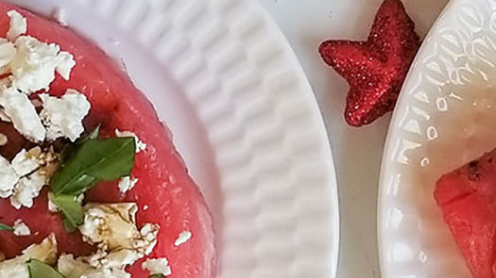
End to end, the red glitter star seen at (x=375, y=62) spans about 4 cm.
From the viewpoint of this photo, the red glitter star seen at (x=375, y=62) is 47 cm away.
